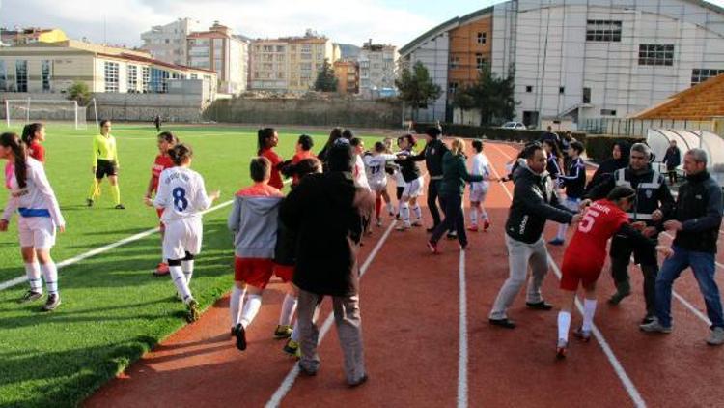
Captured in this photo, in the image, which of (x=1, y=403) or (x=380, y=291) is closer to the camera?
(x=1, y=403)

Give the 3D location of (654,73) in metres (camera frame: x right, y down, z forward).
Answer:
(29.96, -13.32, 62.94)

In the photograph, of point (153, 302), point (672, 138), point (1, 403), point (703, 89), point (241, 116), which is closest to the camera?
point (1, 403)

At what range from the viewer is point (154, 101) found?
75625 millimetres

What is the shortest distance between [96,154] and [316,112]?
6499 centimetres

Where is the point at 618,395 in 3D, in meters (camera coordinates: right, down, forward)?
(2.21, 1.65, 5.29)

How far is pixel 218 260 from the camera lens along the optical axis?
942 cm

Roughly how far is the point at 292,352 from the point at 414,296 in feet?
8.18

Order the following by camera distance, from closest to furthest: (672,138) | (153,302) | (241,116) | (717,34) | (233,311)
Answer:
(233,311) < (153,302) < (672,138) < (717,34) < (241,116)

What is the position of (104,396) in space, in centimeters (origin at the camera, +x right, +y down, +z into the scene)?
(-209, 156, 498)

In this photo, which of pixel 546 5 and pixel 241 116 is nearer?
pixel 546 5

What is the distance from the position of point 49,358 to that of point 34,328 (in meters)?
0.88

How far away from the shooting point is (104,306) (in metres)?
6.95

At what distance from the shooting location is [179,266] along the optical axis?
21.6ft

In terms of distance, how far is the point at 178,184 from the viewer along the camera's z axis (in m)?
6.52

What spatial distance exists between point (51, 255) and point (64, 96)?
251 ft

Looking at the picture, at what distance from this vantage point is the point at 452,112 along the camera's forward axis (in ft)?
228

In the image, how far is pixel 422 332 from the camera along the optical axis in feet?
21.8

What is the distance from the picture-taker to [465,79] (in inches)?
2736

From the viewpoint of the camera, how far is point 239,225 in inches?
232

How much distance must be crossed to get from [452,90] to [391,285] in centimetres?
6404

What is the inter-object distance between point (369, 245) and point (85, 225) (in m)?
5.43

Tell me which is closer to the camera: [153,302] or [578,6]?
[153,302]
